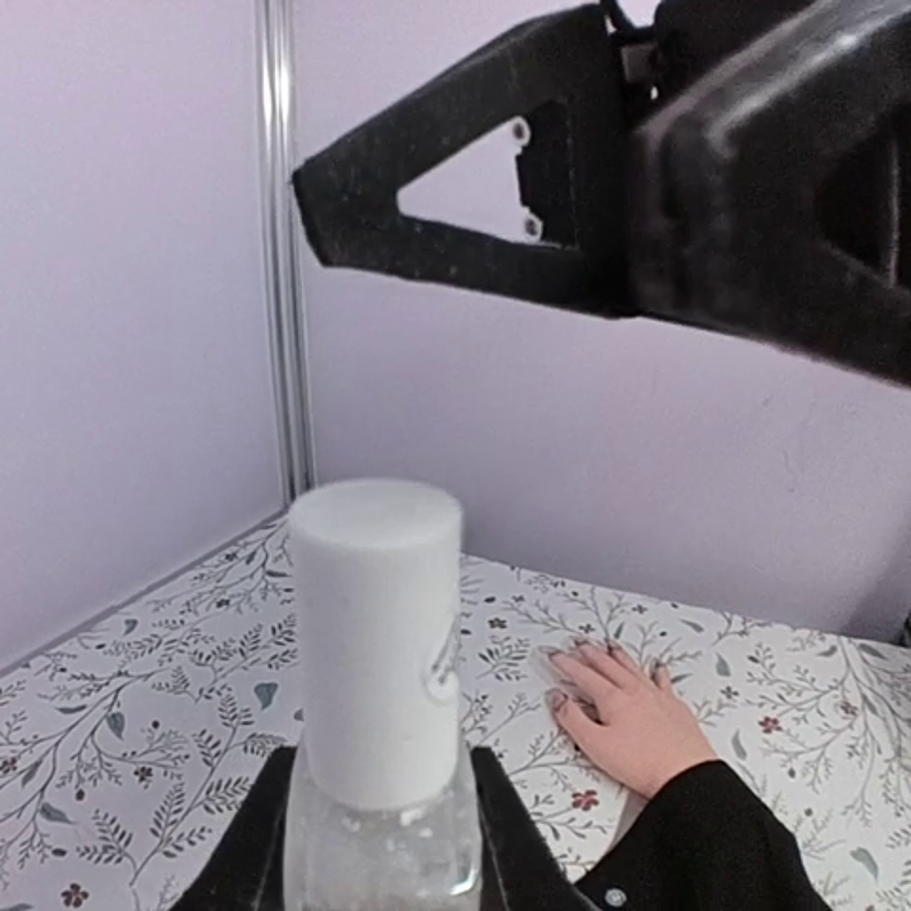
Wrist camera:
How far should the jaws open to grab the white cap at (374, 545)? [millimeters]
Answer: 14 mm or so.
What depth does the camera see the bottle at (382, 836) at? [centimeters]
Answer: That's 5.9 cm.
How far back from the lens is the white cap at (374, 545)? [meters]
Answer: It's roughly 0.049 m from the lens.
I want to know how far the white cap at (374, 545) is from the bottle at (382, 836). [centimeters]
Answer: Close to 3.4 cm.
